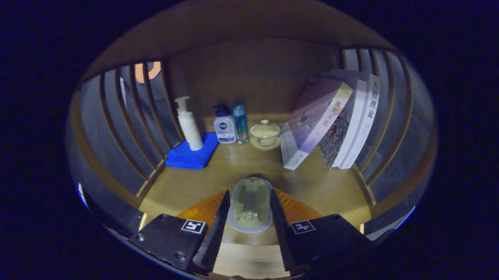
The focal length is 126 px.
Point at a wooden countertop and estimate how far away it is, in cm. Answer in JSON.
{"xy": [323, 190], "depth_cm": 20.5}
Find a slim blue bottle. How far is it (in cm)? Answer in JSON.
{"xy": [240, 122], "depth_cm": 33.9}
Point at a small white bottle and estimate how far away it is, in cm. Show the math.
Location: (225, 128)
Endpoints: (214, 126), (235, 123)
Size in the image = sqrt((235 - 214)^2 + (126 - 123)^2) = 21 px
Actual size ≈ 6.2 cm
Distance from the camera = focal length * actual size / size in the image = 126 * 6.2 / 21 = 37.2 cm
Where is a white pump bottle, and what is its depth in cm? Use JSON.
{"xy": [188, 126], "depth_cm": 32.3}
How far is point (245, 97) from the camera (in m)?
0.335
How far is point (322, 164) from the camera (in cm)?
26.9
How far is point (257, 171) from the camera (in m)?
0.278
